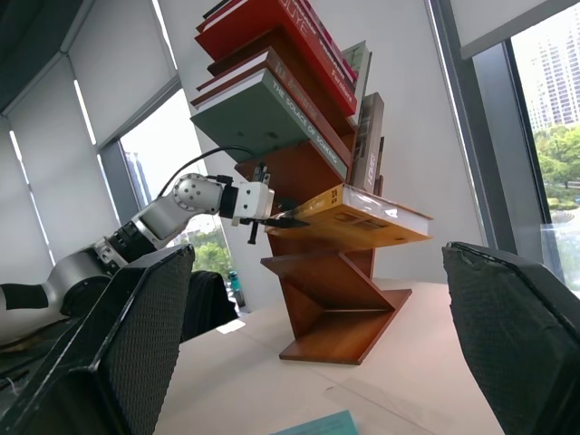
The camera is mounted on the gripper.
Q: Tell me how far into the scene point column 475, row 285 sits, measured from the camera. No need to be exact.
A: 8 cm.
Q: distance camera point column 472, row 343
No need to be exact.
A: 8 cm.
Q: Tell me the distance between the camera and point column 164, row 308. No need to be exact.
A: 8 cm.
Q: Compute the norm of the vector from point column 338, row 413 to point column 210, row 95. No need to be exact.
A: 46 cm.
